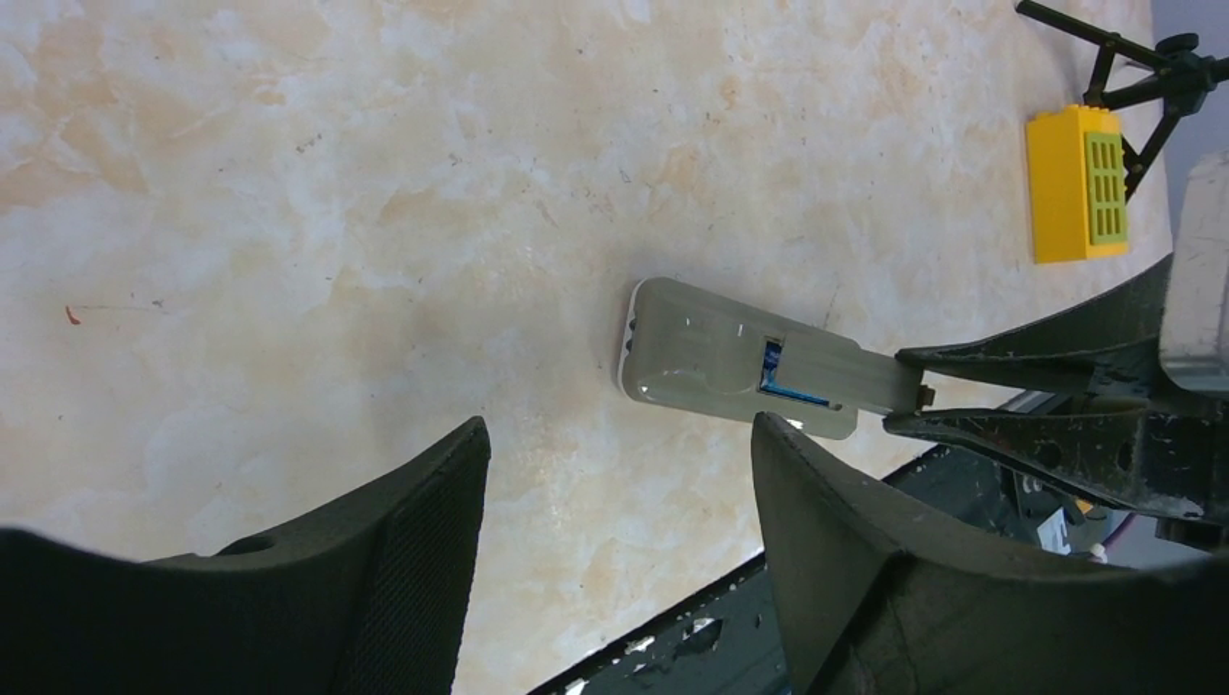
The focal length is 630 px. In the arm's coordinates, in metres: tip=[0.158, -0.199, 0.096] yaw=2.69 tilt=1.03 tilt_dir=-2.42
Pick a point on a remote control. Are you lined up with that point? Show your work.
Remote control: pixel (697, 355)
Going straight down, the gripper lands at: (494, 411)
Gap right in the image ≈ 0.074 m
Gap up in the image ≈ 0.020 m
Image right, in the arm's axes = (cos(yaw), sin(yaw)) = (cos(2.69), sin(2.69)) = (-0.900, 0.436)
Image up, in the arm's axes = (-sin(yaw), cos(yaw)) = (-0.436, -0.900)
Move = gap right × image right + gap up × image up = 0.074 × (-0.900, 0.436) + 0.020 × (-0.436, -0.900) = (-0.075, 0.014) m
Target = tip + move = (0.158, -0.199) + (-0.075, 0.014) = (0.083, -0.185) m
Distance to move = √((-0.075)² + 0.014²) = 0.076 m
Lined up (within 0.02 m)? 0.076 ≥ 0.02, so no
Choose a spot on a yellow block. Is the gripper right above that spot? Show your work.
Yellow block: pixel (1076, 180)
Going straight down, the gripper lands at: (494, 411)
Gap right in the image ≈ 0.381 m
Gap up in the image ≈ 0.141 m
Image right, in the arm's axes = (cos(yaw), sin(yaw)) = (cos(2.69), sin(2.69)) = (-0.900, 0.436)
Image up, in the arm's axes = (-sin(yaw), cos(yaw)) = (-0.436, -0.900)
Move = gap right × image right + gap up × image up = 0.381 × (-0.900, 0.436) + 0.141 × (-0.436, -0.900) = (-0.404, 0.039) m
Target = tip + move = (0.158, -0.199) + (-0.404, 0.039) = (-0.246, -0.160) m
Distance to move = √((-0.404)² + 0.039²) = 0.406 m
Lined up (within 0.02 m)? 0.406 ≥ 0.02, so no
